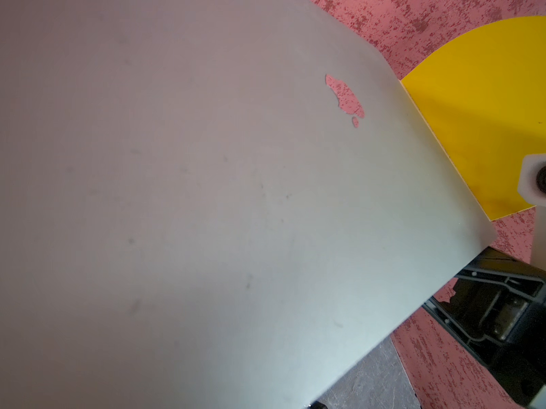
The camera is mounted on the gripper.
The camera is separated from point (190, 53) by 3.5in.
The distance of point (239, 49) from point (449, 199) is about 7.5in.
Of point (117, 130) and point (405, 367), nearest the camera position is point (117, 130).
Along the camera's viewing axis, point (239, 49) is 4.3in out.
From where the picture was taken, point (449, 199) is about 7.6in away.
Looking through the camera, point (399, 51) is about 15.1in away.
